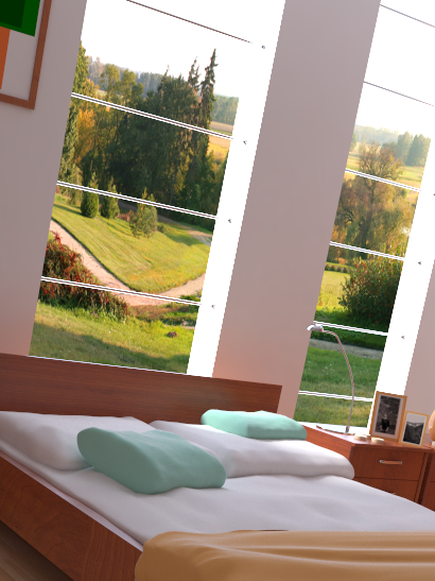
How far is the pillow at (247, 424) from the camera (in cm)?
366.6
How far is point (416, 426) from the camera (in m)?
3.829
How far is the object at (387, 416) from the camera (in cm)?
390.4
